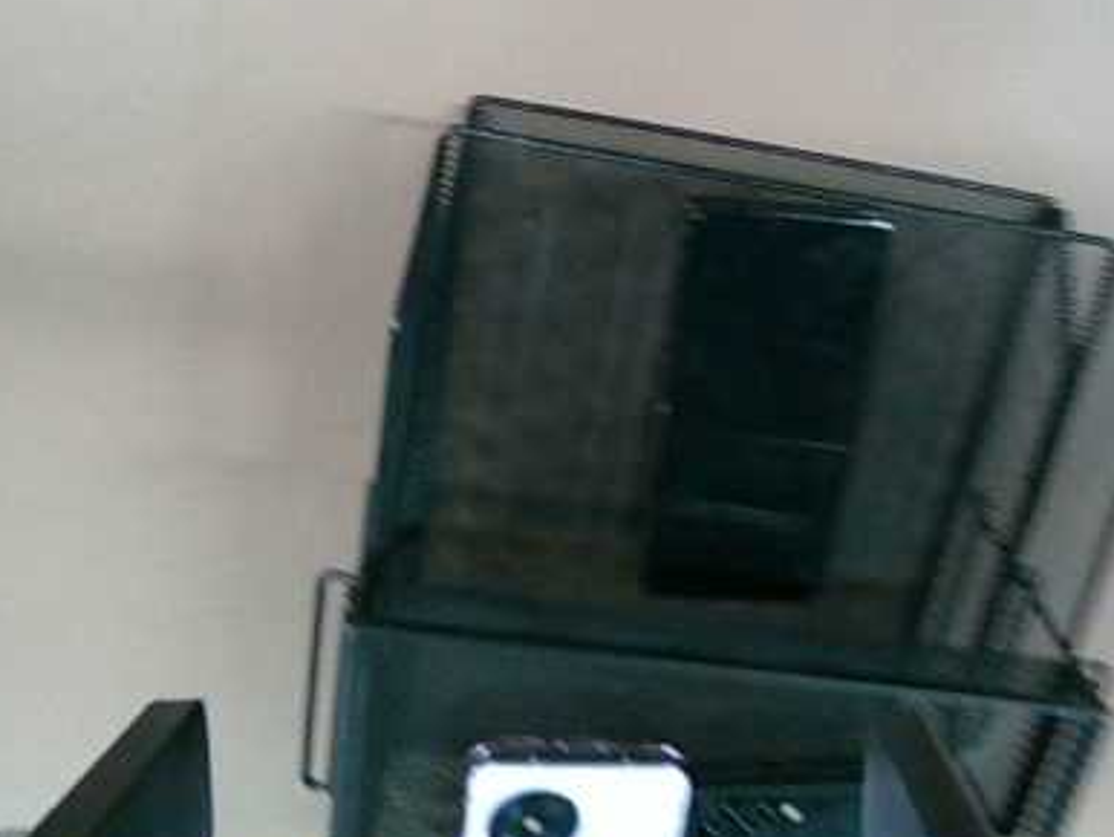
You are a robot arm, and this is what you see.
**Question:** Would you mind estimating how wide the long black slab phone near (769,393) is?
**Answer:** 0.087 m.

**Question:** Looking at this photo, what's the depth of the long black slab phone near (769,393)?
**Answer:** 0.478 m.

